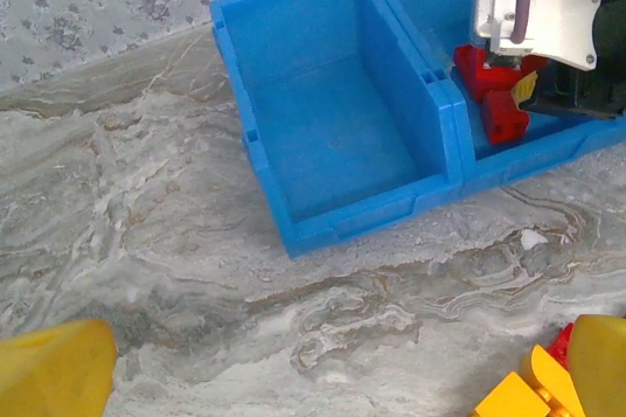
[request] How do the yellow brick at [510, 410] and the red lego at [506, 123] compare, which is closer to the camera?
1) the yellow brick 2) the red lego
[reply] 1
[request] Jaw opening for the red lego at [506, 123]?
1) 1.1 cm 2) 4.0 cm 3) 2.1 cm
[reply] 2
